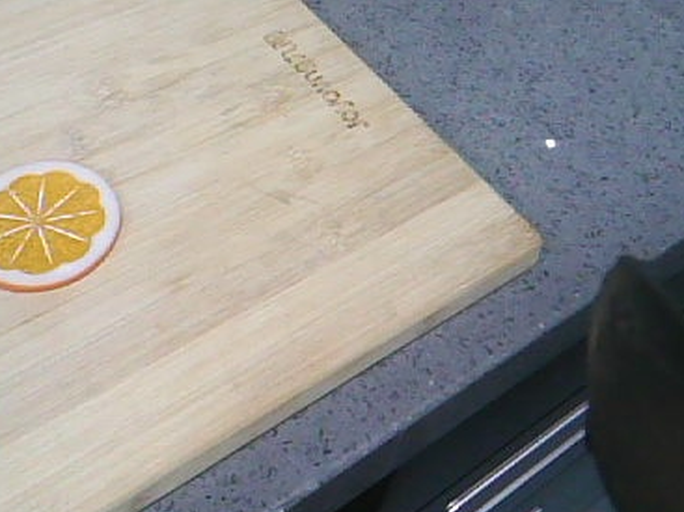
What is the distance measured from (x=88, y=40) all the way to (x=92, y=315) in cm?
14.4

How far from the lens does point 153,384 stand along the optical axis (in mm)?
308

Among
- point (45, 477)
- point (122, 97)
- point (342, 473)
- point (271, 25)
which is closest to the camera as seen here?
point (45, 477)

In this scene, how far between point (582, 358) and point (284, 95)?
181 millimetres

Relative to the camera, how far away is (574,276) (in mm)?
356

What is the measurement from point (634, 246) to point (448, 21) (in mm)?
146

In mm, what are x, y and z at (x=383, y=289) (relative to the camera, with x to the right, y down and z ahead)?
(15, 12, 336)

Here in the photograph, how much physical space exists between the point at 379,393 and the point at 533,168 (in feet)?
0.41

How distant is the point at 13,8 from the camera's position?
1.339 feet

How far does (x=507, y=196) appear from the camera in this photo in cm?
37.6

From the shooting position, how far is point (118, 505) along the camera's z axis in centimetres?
28.5

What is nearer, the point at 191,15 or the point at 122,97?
the point at 122,97

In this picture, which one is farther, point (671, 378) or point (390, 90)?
point (390, 90)

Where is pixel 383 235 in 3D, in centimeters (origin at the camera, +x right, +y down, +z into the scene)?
(1.6, -0.8, 34.9)

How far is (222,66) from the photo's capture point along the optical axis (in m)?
0.40

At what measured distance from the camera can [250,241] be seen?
1.127 ft

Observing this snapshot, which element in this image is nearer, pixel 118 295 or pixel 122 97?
pixel 118 295

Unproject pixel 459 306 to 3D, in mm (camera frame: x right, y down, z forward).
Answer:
(43, 18, 341)

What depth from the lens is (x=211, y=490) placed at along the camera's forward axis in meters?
0.30

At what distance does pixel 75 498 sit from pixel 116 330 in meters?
0.06

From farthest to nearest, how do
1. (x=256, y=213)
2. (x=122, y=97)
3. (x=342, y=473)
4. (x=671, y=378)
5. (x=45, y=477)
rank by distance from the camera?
(x=122, y=97) → (x=256, y=213) → (x=342, y=473) → (x=45, y=477) → (x=671, y=378)

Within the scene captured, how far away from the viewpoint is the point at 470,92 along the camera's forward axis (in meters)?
0.41

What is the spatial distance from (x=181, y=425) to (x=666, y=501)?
0.745 ft
